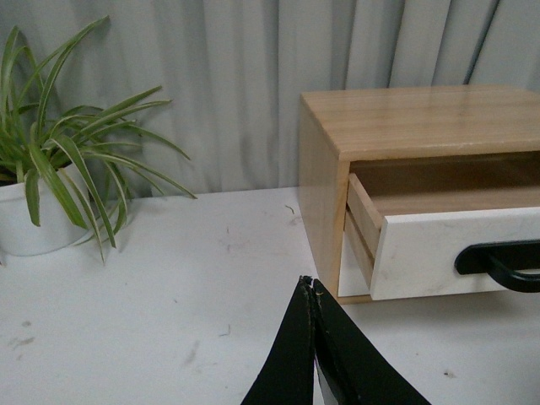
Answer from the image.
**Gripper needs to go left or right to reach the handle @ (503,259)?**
right

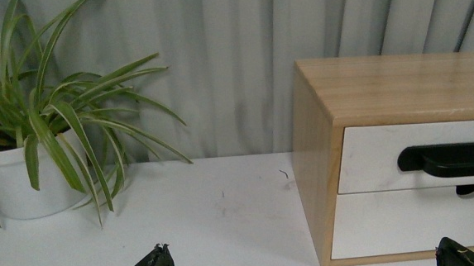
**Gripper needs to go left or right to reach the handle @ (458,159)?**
right

